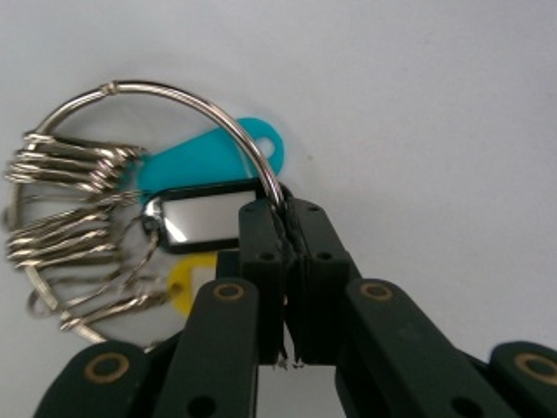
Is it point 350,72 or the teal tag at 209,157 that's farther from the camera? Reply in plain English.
Point 350,72 is farther.
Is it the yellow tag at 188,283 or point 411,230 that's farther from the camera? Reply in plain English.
Point 411,230 is farther.
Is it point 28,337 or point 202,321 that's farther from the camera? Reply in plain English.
Point 28,337 is farther.
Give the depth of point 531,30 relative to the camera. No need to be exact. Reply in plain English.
4 in, roughly.
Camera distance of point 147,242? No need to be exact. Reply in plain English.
About 4 in from the camera.
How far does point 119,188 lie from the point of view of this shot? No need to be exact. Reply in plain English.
Its depth is about 4 in.
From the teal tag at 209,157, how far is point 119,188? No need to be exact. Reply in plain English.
Approximately 1 in.
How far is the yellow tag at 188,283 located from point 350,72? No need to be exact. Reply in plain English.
They're about 3 in apart.
